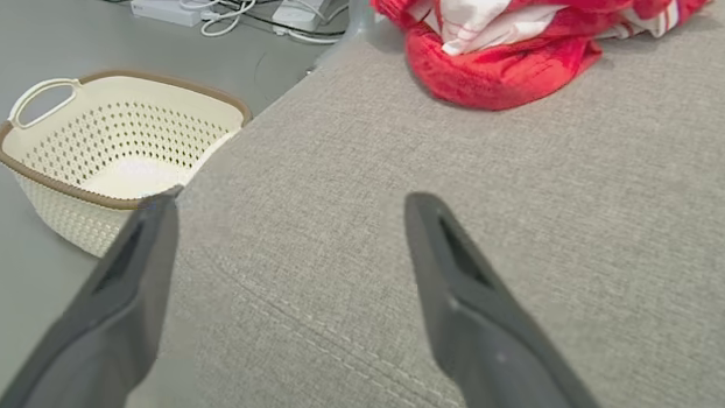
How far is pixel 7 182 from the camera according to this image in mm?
809

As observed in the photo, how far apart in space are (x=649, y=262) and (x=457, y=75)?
12.6cm

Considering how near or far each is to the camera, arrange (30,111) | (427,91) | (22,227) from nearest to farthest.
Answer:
(427,91)
(22,227)
(30,111)

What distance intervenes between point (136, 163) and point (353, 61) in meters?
0.537

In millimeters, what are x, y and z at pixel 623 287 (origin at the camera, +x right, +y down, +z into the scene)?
(94, 30, 218)

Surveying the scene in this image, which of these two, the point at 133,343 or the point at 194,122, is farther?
the point at 194,122

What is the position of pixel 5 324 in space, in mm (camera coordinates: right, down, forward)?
(-403, 138, 613)

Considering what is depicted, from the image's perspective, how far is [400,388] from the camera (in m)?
0.213

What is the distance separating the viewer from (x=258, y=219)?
10.63 inches

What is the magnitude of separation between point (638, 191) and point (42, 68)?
1.157 metres

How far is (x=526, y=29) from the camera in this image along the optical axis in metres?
0.297

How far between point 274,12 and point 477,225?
1110 mm

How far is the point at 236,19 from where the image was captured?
4.083 feet

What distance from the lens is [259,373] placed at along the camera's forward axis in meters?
0.238

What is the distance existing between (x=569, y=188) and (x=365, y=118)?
108 mm

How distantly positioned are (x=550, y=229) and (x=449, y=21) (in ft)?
0.429

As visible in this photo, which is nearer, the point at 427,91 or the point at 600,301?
the point at 600,301

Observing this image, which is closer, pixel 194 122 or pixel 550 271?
pixel 550 271

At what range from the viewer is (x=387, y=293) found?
0.232 meters

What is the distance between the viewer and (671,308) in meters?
0.210

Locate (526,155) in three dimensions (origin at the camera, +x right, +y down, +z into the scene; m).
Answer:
(0.074, -0.022, 0.268)

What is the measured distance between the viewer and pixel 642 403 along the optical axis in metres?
0.194

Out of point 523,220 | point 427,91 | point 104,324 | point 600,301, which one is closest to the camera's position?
point 104,324
